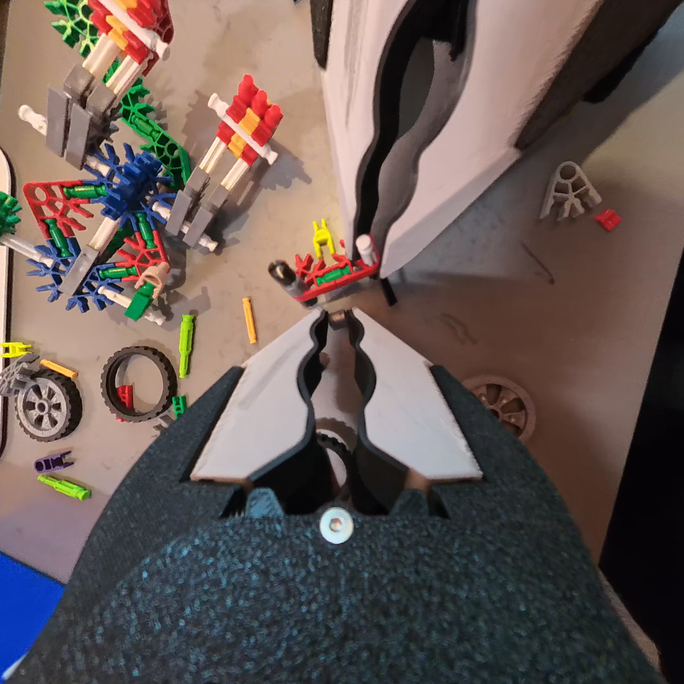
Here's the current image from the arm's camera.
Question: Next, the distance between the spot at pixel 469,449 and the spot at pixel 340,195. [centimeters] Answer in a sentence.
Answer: The straight-line distance between the spot at pixel 469,449 and the spot at pixel 340,195 is 9.9 cm.

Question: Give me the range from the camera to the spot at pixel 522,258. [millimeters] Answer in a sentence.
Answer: Looking through the camera, the spot at pixel 522,258 is about 138 mm away.

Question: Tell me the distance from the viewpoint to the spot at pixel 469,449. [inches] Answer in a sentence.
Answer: Seen from the camera, the spot at pixel 469,449 lies at a depth of 2.7 in.

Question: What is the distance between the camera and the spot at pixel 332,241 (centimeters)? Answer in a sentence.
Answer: From where the picture was taken, the spot at pixel 332,241 is about 14.8 cm away.

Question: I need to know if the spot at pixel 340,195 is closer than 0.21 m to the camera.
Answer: yes

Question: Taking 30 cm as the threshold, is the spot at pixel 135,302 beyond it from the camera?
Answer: no

